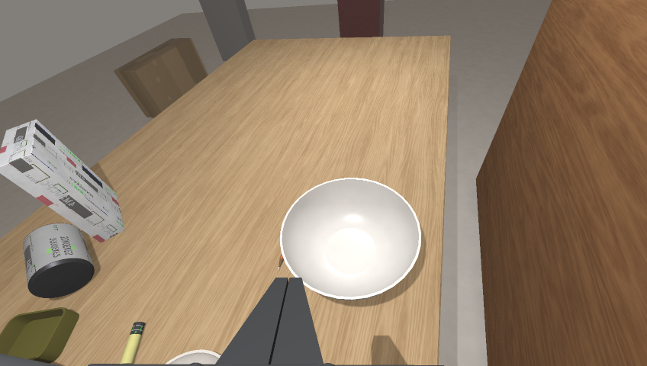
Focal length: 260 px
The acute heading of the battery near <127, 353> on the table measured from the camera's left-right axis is 82 deg.
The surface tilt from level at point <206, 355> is 45 deg.
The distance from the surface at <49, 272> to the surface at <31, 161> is 16.5 cm.
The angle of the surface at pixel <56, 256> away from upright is 62 deg.
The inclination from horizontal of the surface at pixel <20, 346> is 0 deg.
